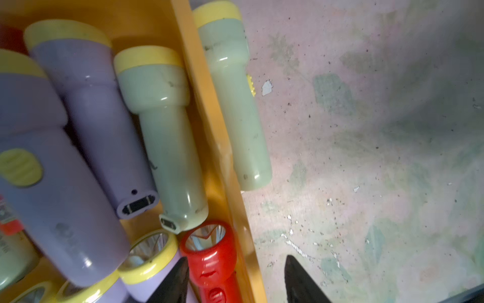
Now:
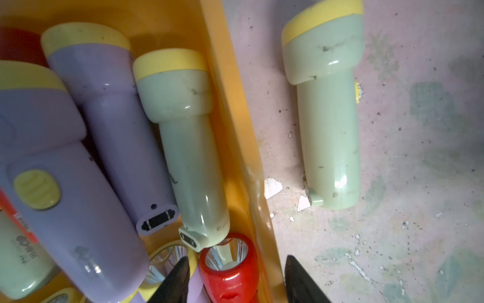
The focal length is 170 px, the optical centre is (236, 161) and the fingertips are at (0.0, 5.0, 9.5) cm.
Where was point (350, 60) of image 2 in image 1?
[237, 57]
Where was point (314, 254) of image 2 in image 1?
[253, 238]
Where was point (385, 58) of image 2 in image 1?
[286, 56]
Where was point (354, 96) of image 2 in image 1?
[249, 88]
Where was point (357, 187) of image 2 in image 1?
[265, 169]
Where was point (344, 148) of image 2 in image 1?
[243, 133]
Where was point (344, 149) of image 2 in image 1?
[243, 134]
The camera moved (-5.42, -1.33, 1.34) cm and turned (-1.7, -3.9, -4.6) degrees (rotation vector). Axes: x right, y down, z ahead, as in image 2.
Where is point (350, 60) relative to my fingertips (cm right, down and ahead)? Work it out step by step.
Same point in image 1: (237, 57)
Lens distortion: small
Without the rotation = (237, 57) rotated by (1.7, 3.9, 4.6) degrees = (257, 50)
Parallax in x = 257 - 350 = -93 px
Pixels from centre = 257 - 236 = 21 px
Depth = (focal length · move right - pixels from centre · move ahead) / parallax = (170 · (-5.42) - 21 · 1.34) / (-93) = (-921.4 - 28.14) / (-93) = -949.54 / (-93) = 10.2 cm
Right of the camera ≈ 6.9 cm
Down from the camera ≈ -5.7 cm
Offset = (right, down, depth) - fingertips = (6.9, -5.7, 10.2) - (0.0, 5.0, 9.5) = (6.9, -10.7, 0.7) cm
If I closed now, would that point be between the fingertips? no
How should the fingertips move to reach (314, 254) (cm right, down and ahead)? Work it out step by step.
Same point in image 1: (253, 238)
Lens distortion: small
Without the rotation = (253, 238) rotated by (1.7, 3.9, 4.6) degrees = (258, 234)
Parallax in x = 258 - 314 = -56 px
Pixels from centre = 258 - 236 = 22 px
Depth = (focal length · move right - pixels from centre · move ahead) / parallax = (170 · (-5.42) - 22 · 1.34) / (-56) = (-921.4 - 29.48) / (-56) = -950.88 / (-56) = 17.0 cm
Right of the camera ≈ 7.8 cm
Down from the camera ≈ 8.7 cm
Offset = (right, down, depth) - fingertips = (7.8, 8.7, 17.0) - (0.0, 5.0, 9.5) = (7.8, 3.7, 7.5) cm
If I closed now, would that point be between the fingertips? no
